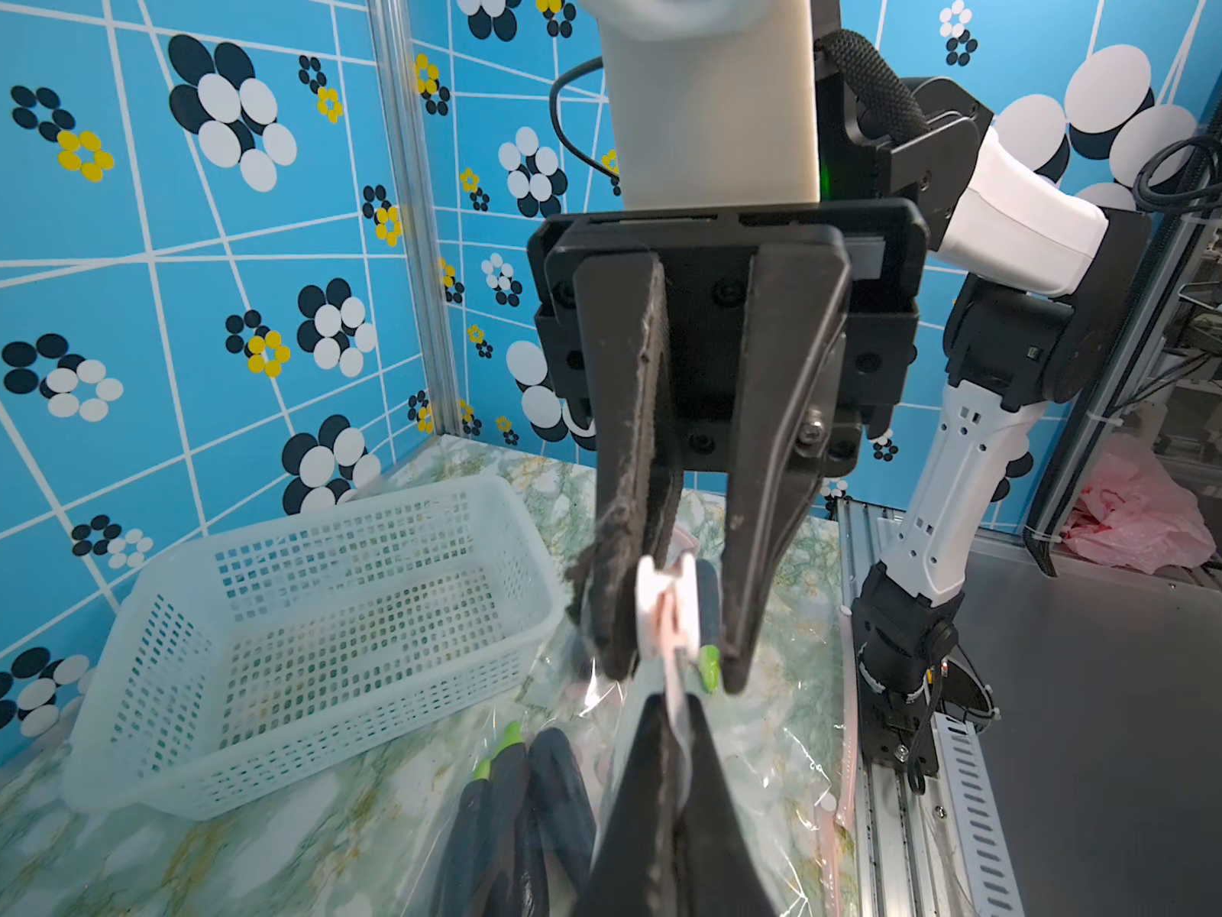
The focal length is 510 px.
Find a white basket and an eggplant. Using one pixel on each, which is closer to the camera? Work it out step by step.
White basket: at (315, 632), depth ~ 57.4 cm
Eggplant: at (559, 794), depth ~ 43.0 cm
Depths: 43.0 < 57.4
Closer: eggplant
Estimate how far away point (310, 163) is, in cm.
65.7
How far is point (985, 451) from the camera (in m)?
0.413
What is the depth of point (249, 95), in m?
0.574
